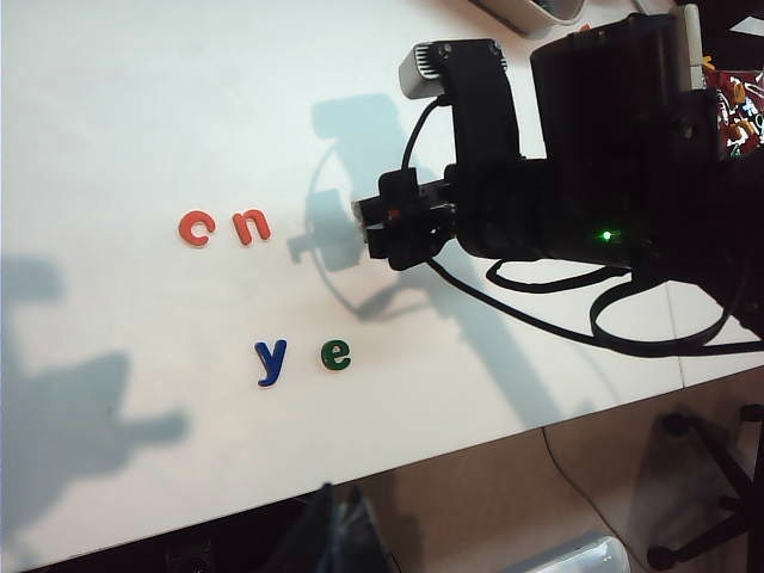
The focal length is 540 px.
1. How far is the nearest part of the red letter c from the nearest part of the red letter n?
0.014m
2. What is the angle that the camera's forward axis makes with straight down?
28 degrees
